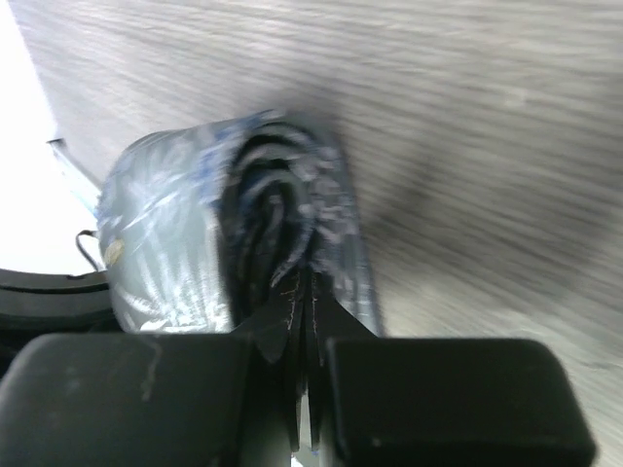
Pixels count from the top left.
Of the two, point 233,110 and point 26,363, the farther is point 233,110.
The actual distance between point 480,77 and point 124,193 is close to 11.0 cm.
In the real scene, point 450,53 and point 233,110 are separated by 10.1 cm, point to point.
